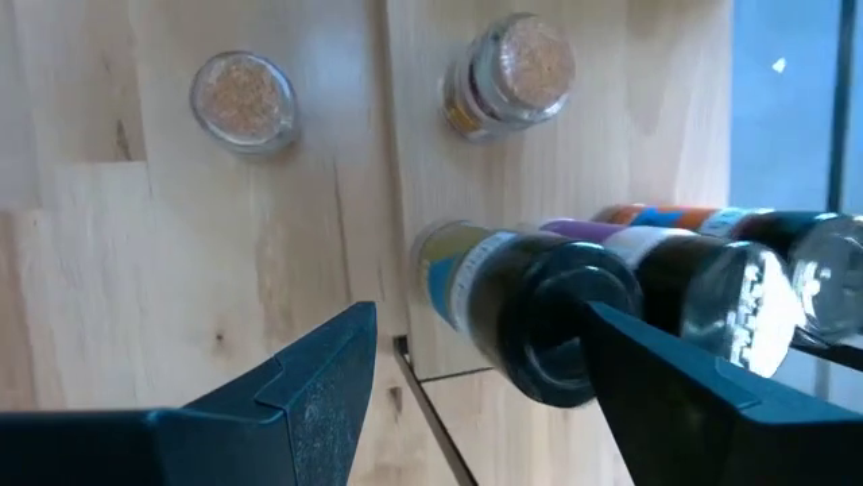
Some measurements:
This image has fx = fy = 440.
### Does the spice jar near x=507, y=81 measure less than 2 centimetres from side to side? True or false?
false

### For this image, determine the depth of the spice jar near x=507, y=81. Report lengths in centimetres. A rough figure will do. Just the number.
15

